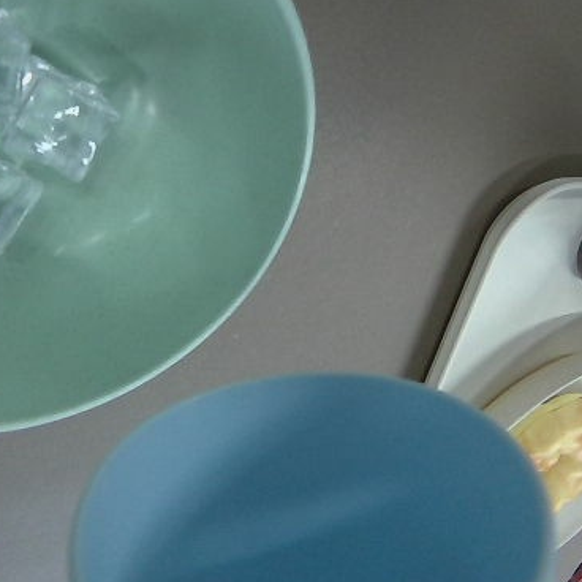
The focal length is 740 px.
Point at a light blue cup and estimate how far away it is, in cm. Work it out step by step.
Pixel: (325, 486)
Endpoints: (92, 486), (540, 486)
Size in pixels = 540 − 92 = 448 px
Physical size ≈ 11.2 cm
Distance from the camera = focal length × physical size ÷ size in pixels = 740 × 11.2 ÷ 448 = 18.5 cm
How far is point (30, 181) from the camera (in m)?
0.211
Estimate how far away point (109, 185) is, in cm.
22.4
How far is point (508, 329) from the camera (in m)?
0.383
